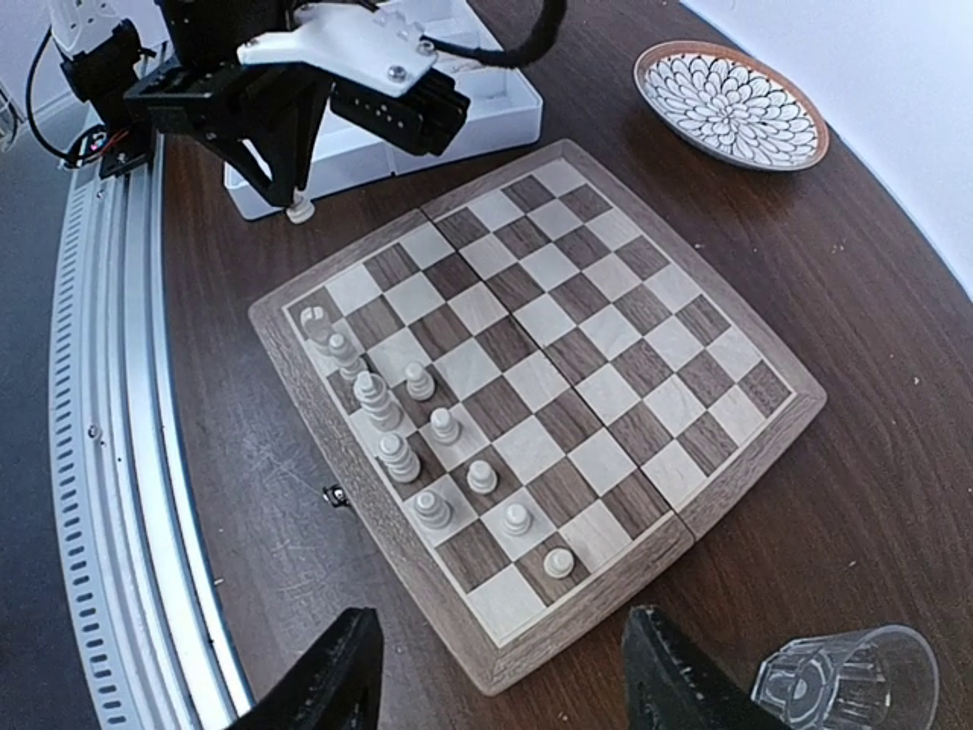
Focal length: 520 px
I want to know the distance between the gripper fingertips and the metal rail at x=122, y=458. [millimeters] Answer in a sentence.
I estimate 341 millimetres.
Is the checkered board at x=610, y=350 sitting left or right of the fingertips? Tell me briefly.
Should be right.
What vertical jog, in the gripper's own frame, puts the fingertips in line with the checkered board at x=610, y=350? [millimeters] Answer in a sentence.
It's 32 millimetres down.
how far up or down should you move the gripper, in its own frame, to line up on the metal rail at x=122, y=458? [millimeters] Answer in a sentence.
It's 98 millimetres down.
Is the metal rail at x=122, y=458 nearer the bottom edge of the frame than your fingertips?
No.
